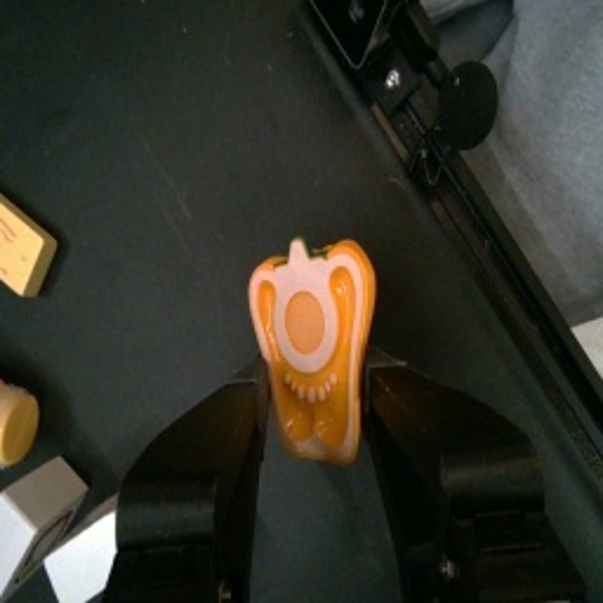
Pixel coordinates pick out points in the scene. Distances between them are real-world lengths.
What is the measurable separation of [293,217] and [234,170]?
35 millimetres

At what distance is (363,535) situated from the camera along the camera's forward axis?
7.27 inches

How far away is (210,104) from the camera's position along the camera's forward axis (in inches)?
7.36

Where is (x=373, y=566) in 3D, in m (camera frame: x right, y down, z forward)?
(0.036, 0.099, 0.185)

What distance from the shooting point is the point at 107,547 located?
15.9 centimetres

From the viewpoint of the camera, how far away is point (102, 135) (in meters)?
0.191

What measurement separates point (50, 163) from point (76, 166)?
0.048 feet

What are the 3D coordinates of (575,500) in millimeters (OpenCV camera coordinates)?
(133, 72, 179)

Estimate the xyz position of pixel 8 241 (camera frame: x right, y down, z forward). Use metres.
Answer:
(-0.149, -0.024, 0.185)

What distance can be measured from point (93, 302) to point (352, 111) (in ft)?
0.500

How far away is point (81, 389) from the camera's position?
0.194 metres

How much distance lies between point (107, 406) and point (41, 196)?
0.091 m

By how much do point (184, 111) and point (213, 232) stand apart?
49 mm

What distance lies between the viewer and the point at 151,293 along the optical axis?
0.625 ft

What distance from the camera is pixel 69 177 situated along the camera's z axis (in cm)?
19.3

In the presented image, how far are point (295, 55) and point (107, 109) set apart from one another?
0.329 ft

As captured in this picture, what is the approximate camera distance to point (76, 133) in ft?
0.631

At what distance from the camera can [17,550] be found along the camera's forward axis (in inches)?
6.31
